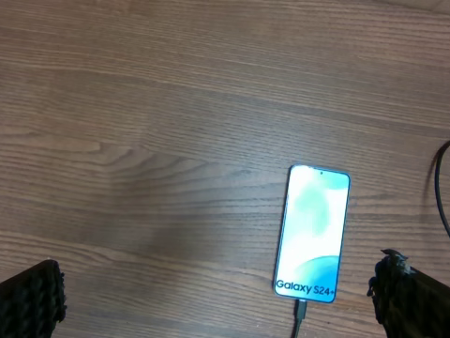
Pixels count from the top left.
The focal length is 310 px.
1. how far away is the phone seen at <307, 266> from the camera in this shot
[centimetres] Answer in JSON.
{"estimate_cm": 36.3}
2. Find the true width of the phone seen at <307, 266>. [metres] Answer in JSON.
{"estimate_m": 0.075}
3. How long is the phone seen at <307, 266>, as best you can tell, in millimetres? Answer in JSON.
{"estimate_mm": 157}
